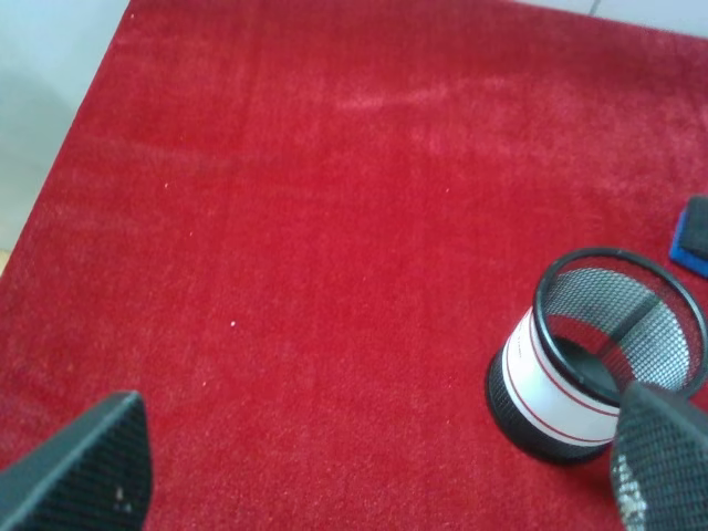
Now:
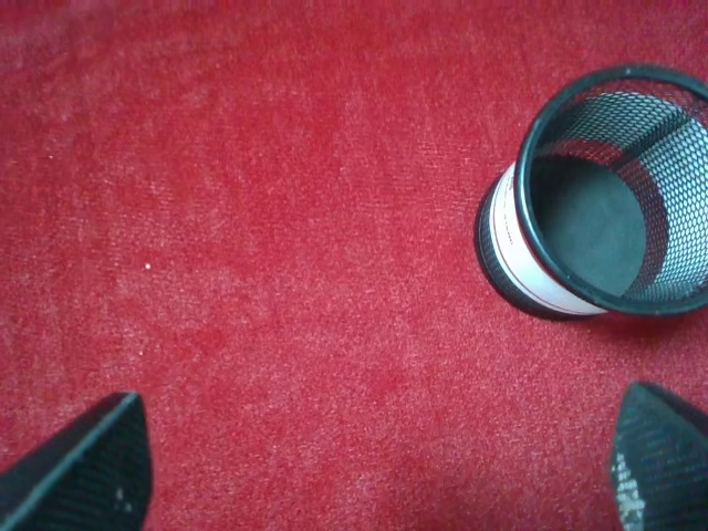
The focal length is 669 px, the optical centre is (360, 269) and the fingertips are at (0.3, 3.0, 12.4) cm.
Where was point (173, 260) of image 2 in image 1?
[252, 325]
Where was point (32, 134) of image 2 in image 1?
[183, 217]
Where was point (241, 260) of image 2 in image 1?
[303, 341]
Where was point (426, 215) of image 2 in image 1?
[451, 351]
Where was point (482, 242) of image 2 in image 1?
[492, 377]
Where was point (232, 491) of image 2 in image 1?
[238, 520]
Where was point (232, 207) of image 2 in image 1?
[308, 303]
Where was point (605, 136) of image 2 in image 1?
[597, 319]
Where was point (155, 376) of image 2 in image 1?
[208, 405]
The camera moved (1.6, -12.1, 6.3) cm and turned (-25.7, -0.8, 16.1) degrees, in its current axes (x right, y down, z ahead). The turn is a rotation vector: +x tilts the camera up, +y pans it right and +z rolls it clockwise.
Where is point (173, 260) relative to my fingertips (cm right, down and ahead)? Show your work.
Same point in image 1: (252, 325)
Lens distortion: small
Corrected for the turn = (252, 325) rotated by (25.7, 0.8, -16.1) degrees = (233, 47)
Shift in y = 47 − 260 = -213 px
Pixels from centre = 47 − 269 = -222 px
Depth = (focal length × move down − pixels from centre × move ahead) / shift = (669 × (-12.1) − (-222) × 6.3) / (-213) = (-8094.9 − (-1398.6)) / (-213) = -6696.3 / (-213) = 31.4 cm
Right of the camera = (x − centre x) × depth / focal length = (173 − 360) × 31.4 / 669 = -8.8 cm
Down from the camera = (y − centre y) × depth / focal length = (260 − 269) × 31.4 / 669 = -0.4 cm
Offset = (right, down, depth) − fingertips = (-8.8, -0.4, 31.4) − (0.3, 3.0, 12.4) = (-9.1, -3.4, 19.0) cm
Between the fingers? no
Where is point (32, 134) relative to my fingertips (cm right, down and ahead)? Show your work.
Same point in image 1: (183, 217)
Lens distortion: small
Corrected for the turn = (183, 217) rotated by (25.7, 0.8, -16.1) degrees = (116, -52)
Shift in y = -52 − 134 = -186 px
Pixels from centre = -52 − 269 = -321 px
Depth = (focal length × move down − pixels from centre × move ahead) / shift = (669 × (-12.1) − (-321) × 6.3) / (-186) = (-8094.9 − (-2022.3)) / (-186) = -6072.6 / (-186) = 32.6 cm
Right of the camera ≈ -15.8 cm
Down from the camera ≈ -6.5 cm
Offset = (right, down, depth) − fingertips = (-15.8, -6.5, 32.6) − (0.3, 3.0, 12.4) = (-16.1, -9.5, 20.2) cm
Between the fingers? no
